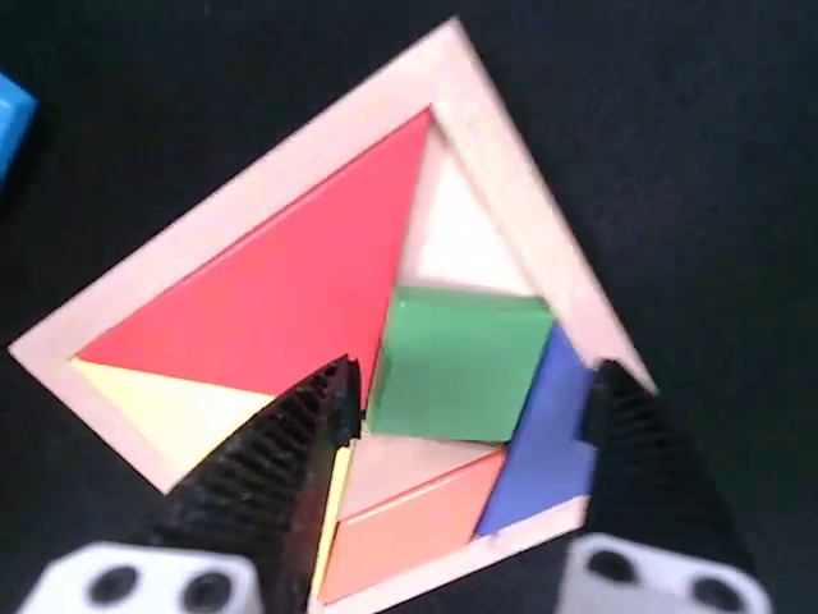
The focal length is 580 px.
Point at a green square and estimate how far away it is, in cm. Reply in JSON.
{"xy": [455, 365], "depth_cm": 13.7}
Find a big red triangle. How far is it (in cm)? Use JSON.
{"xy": [283, 287], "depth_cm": 13.3}
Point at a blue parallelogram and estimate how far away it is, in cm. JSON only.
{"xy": [542, 441], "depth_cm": 15.1}
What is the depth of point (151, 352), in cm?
14.0
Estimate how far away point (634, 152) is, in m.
0.126
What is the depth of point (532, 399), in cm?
14.5
